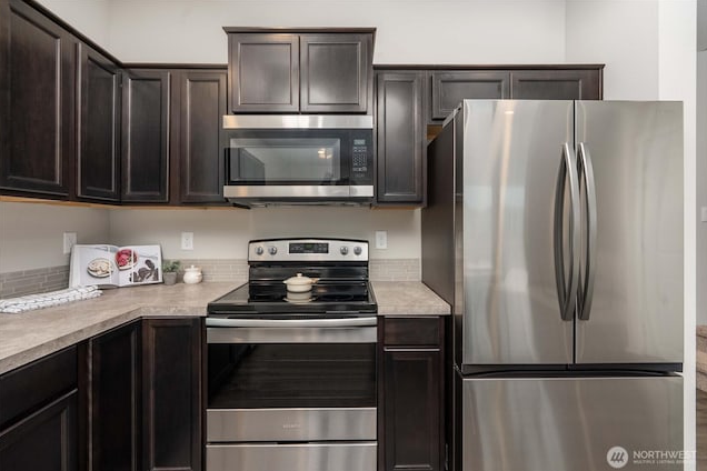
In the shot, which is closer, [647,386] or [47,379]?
[47,379]

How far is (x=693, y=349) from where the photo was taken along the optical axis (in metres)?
1.60

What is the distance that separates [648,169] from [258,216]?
6.82ft

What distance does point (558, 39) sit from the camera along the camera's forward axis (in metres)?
2.48

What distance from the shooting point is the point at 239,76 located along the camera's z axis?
1.96m

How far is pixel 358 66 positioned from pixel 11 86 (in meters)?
1.48

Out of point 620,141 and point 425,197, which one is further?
point 425,197

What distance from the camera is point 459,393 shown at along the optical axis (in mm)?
1541

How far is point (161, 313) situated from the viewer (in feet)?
5.51

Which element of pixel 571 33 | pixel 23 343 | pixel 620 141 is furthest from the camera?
pixel 571 33

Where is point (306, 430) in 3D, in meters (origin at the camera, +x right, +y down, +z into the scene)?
(-0.22, 0.92, 1.70)

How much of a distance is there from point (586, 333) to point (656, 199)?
1.99 feet

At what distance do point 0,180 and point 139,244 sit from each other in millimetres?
1149

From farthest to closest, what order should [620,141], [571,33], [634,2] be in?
1. [571,33]
2. [634,2]
3. [620,141]

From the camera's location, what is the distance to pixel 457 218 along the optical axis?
1.53m

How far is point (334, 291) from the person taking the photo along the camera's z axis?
6.85 ft

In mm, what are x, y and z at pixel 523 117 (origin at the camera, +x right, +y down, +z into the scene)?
(678, -474, 1448)

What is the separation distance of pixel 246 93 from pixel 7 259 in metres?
1.39

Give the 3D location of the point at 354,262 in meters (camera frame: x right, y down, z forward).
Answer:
(0.00, 0.17, 2.32)

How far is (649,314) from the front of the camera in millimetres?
1468

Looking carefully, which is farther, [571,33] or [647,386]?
[571,33]

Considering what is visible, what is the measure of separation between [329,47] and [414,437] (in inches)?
79.6

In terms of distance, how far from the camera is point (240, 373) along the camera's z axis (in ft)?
5.64
